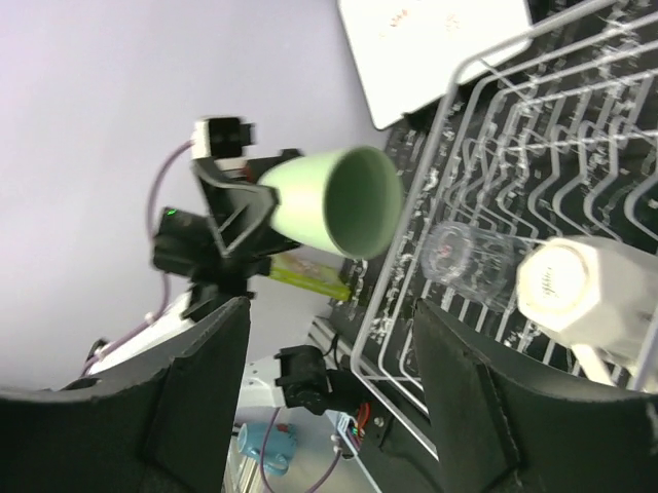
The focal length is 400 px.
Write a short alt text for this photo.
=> A robot arm holds a pale green cup beside a white wire rack.
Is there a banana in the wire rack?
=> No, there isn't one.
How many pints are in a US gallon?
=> There are 8 pints in a US gallon.
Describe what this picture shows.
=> Seen between two dark gripper fingers, a white wire rack holds a clear glass and a white cup, while a robot arm next to it grips a pale green cup and a blue mug sits in the background.
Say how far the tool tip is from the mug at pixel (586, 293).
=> 17.6 centimeters.
